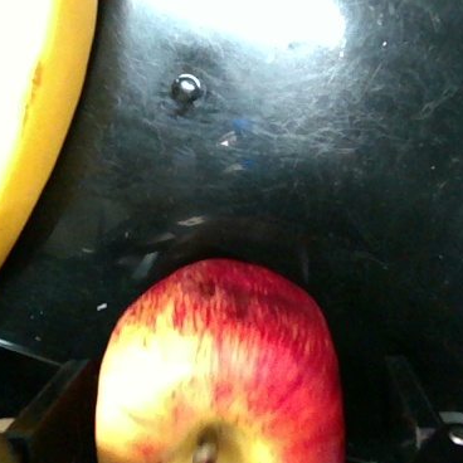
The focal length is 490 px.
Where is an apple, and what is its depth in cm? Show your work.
Location: (219, 384)
Opposite edges: (101, 370), (337, 370)
Size in pixels = 337 − 101 = 236 px
Physical size ≈ 5.8 cm
Depth = focal length × physical size / size in pixels = 490 × 5.8 / 236 = 12.0 cm
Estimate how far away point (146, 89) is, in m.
0.16
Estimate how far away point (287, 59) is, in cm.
16.2
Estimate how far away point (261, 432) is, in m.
0.11
